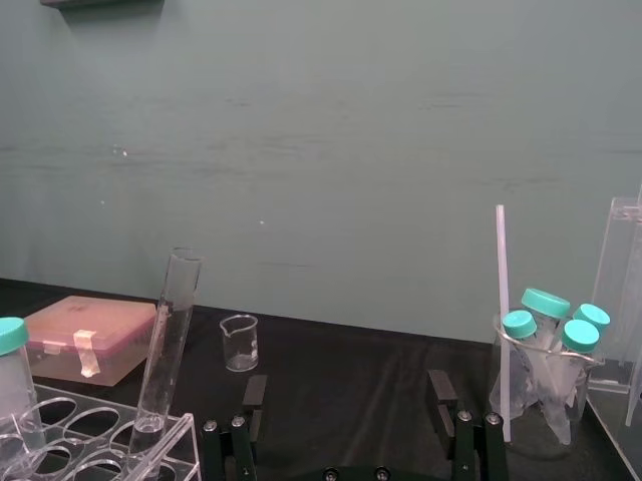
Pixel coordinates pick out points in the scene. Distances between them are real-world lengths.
The distance of the spot at pixel (485, 192) from the spot at pixel (308, 311) is about 0.427 meters.
The camera depth at the spot at pixel (513, 15) is 0.608 meters.
In terms of distance to the camera, between the spot at pixel (350, 402) and the spot at pixel (485, 192) the larger belongs to the spot at pixel (485, 192).
The spot at pixel (213, 103) lies at roughly 0.778 meters from the camera.
The spot at pixel (53, 249) has a depth from the camera of 1.010 meters.
Measured from the camera, the spot at pixel (308, 311) is 0.856 meters away.
Between the spot at pixel (53, 249) and the spot at pixel (350, 402), the distance is 0.976 meters.
The spot at pixel (56, 163) and the spot at pixel (213, 103) sit about 0.448 meters from each other.
